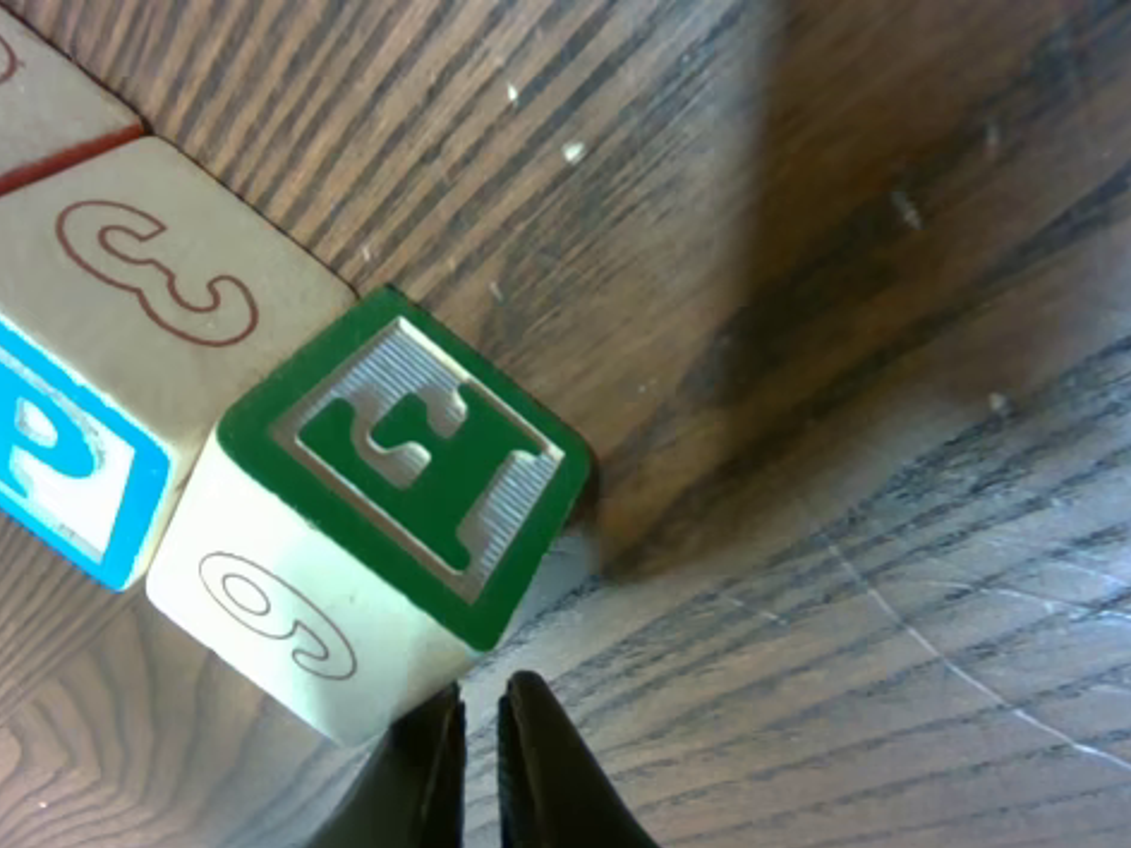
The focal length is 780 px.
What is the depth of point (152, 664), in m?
0.166
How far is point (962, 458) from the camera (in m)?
0.068
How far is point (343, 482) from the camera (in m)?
0.073
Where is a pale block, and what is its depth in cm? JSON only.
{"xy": [384, 487], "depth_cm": 7.5}
